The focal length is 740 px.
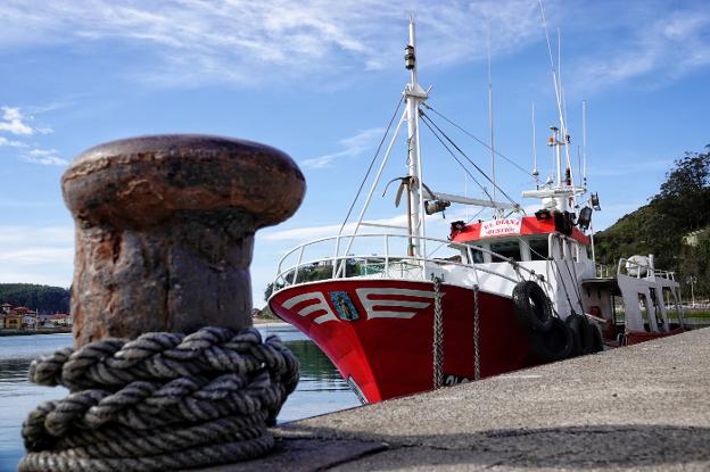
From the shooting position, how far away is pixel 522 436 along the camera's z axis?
9.34 feet

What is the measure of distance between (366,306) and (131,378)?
8.28 metres

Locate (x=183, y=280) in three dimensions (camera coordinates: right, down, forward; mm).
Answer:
(-565, 146, 2438)

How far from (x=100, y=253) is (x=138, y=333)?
0.31 meters

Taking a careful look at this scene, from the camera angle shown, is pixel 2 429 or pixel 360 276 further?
pixel 2 429

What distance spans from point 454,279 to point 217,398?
10.7 meters

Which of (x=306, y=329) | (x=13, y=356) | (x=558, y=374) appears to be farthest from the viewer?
(x=13, y=356)

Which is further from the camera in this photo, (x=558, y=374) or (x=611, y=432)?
(x=558, y=374)

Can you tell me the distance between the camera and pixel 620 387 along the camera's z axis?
182 inches

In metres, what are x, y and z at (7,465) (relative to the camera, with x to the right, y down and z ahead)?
(-4.98, 3.29, 10.59)

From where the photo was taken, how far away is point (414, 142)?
13539 millimetres

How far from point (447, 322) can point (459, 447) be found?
8132 mm

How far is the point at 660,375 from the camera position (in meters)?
5.30

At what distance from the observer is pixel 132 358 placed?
2.28 metres

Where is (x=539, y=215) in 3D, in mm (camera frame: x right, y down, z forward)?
(3527, -391, 14102)

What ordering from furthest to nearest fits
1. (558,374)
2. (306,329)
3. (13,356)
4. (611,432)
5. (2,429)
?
1. (13,356)
2. (2,429)
3. (306,329)
4. (558,374)
5. (611,432)

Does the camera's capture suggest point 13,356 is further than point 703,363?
Yes

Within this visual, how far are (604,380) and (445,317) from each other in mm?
5566

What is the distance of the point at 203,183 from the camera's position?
2395 millimetres

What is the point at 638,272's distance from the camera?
18.9 meters

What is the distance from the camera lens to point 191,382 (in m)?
2.30

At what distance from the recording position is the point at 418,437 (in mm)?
2877

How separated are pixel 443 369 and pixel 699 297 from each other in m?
65.0
